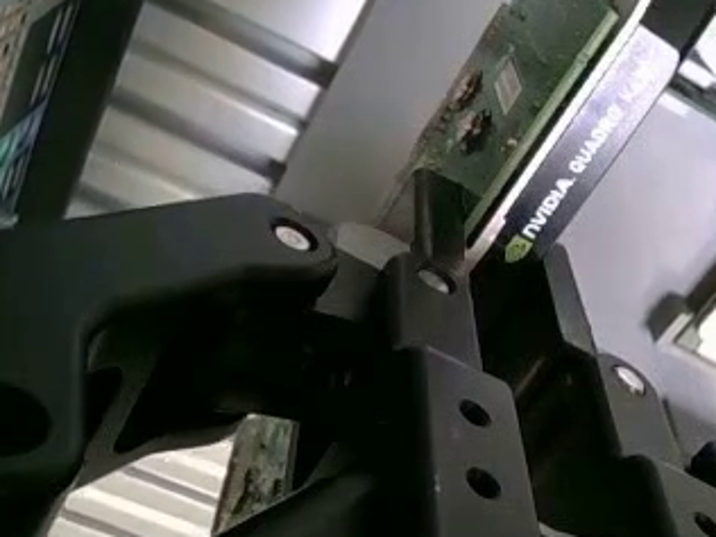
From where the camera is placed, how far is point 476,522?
7.4 centimetres

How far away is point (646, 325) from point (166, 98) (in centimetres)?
18.6

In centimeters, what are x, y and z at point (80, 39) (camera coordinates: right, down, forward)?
(-8.1, -6.7, 27.2)

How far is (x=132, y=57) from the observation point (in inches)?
11.57

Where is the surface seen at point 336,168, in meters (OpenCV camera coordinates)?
(-0.007, -0.033, 0.303)

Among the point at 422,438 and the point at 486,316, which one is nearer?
the point at 422,438

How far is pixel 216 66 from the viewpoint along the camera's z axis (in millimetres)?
293

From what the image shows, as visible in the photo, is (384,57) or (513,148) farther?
(384,57)

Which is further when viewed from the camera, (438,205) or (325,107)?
(325,107)

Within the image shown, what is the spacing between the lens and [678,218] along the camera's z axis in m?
0.299

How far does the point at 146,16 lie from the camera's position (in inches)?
11.28

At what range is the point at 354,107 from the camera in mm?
292

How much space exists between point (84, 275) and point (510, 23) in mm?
93

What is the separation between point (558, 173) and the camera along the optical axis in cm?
13.3

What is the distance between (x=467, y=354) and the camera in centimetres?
10.6

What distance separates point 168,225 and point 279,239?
0.54 inches

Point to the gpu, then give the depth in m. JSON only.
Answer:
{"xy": [558, 100], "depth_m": 0.129}

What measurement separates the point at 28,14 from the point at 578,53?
15.2 cm
